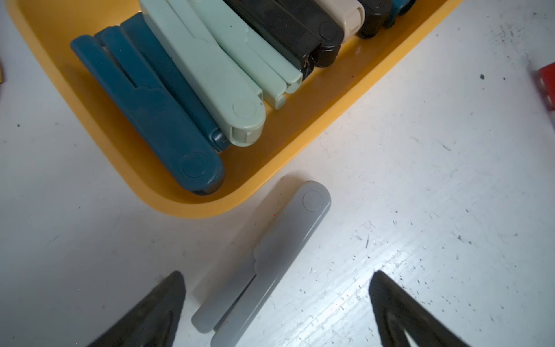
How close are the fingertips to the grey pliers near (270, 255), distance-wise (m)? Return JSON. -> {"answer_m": 0.056}
